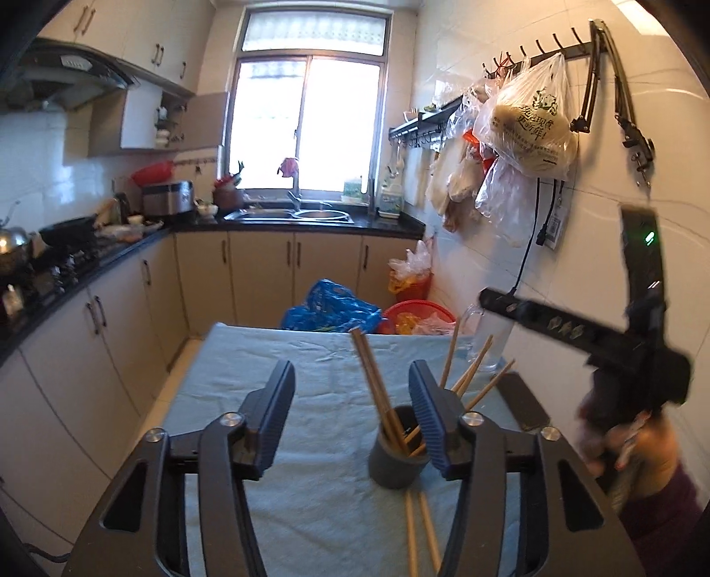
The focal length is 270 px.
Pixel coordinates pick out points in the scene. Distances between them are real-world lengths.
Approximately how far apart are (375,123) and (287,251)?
1201 millimetres

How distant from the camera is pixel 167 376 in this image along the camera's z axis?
125.2 centimetres

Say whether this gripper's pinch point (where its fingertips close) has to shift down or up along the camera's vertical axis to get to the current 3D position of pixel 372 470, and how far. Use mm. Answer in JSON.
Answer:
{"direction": "down", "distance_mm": 198}

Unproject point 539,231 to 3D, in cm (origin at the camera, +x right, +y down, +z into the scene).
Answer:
(50.1, -17.0, 59.1)

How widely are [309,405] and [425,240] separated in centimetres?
123.2

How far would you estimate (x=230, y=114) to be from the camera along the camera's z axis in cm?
155.0

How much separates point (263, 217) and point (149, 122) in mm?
1014

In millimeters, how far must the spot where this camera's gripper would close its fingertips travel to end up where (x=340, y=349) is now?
461

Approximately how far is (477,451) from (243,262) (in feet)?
5.03

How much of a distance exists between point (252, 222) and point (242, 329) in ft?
3.19

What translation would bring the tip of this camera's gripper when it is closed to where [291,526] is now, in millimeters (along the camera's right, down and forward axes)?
(-74, 243, 104)

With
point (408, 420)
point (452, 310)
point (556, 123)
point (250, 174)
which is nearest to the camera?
point (408, 420)

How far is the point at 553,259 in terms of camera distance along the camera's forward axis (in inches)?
22.36

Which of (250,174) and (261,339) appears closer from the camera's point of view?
(261,339)

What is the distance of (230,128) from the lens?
1601 mm

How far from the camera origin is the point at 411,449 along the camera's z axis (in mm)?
295

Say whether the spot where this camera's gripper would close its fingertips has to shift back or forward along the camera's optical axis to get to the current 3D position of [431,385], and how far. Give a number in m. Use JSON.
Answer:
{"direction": "back", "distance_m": 0.025}

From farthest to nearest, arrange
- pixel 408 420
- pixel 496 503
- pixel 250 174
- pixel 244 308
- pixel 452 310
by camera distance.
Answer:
pixel 250 174
pixel 244 308
pixel 452 310
pixel 408 420
pixel 496 503

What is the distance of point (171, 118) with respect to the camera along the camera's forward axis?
1369 mm

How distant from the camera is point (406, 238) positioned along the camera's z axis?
58.61 inches

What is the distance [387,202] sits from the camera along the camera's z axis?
1.78m

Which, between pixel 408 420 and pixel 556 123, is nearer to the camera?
pixel 408 420

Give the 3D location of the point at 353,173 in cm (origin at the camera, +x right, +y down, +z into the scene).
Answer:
(0.2, -91.5, 190.2)

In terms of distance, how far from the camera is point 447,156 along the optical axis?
3.390 feet

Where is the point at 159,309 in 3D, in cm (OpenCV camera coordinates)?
(-103.5, 7.5, 119.5)

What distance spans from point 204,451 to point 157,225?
1.52 m

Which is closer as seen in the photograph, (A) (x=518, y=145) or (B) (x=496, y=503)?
(B) (x=496, y=503)
